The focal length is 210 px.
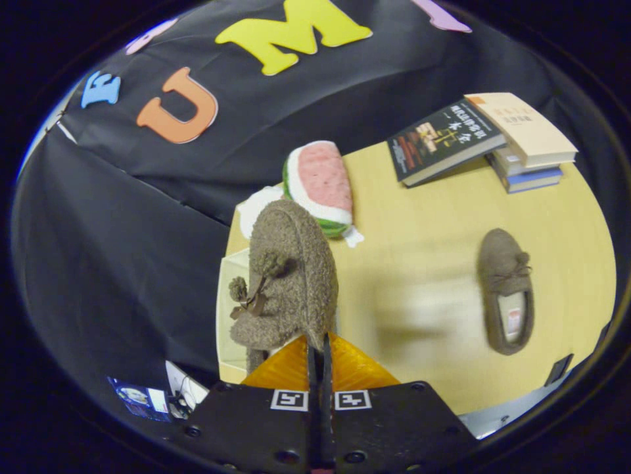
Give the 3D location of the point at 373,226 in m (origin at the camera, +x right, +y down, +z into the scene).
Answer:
(0.127, -0.026, 0.460)

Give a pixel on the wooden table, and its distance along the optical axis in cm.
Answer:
[426,217], 39.3 cm

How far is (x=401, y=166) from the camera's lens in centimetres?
42.9

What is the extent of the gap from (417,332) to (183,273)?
101.6 centimetres

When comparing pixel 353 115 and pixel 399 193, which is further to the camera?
pixel 353 115

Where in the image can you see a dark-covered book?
[444, 139]

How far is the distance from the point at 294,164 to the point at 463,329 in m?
0.52

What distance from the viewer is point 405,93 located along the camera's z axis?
0.45m

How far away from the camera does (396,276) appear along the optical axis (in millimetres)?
380

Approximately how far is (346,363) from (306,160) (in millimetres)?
472

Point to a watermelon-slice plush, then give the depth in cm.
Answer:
(319,185), 42.9 cm

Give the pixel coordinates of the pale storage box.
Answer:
(229, 309)

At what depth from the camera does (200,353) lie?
858mm

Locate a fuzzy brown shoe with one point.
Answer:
[288, 276]

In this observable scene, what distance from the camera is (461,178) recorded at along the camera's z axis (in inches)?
14.71

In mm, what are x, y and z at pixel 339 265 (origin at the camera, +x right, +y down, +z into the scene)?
(53, 72, 464)

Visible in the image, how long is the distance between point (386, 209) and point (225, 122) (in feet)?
2.03

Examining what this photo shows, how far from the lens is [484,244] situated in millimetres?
274

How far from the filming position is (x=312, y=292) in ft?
0.43

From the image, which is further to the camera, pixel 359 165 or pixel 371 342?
pixel 359 165

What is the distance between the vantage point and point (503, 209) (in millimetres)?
289

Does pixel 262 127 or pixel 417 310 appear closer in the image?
pixel 417 310
